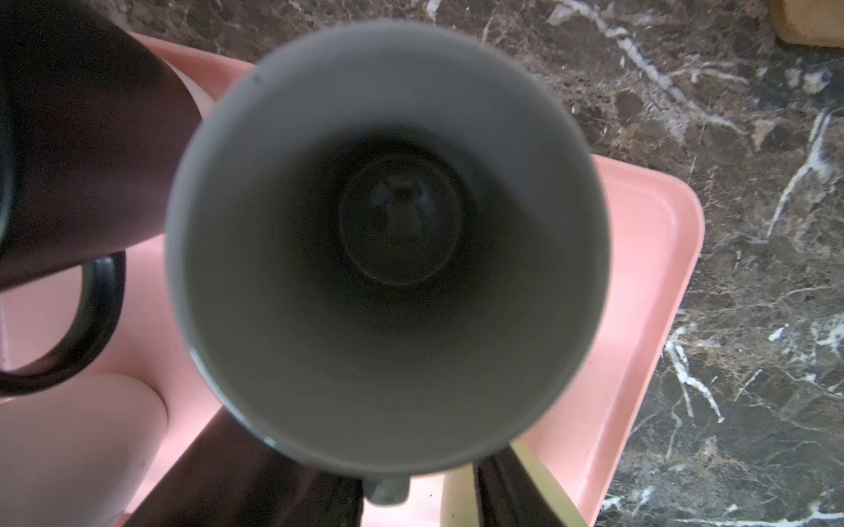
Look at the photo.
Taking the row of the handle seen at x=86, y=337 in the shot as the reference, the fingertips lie below it.
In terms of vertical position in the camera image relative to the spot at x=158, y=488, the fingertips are further up.
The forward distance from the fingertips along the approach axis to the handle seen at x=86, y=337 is 0.029 meters.
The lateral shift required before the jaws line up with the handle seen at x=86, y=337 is 0.127 meters to the left.
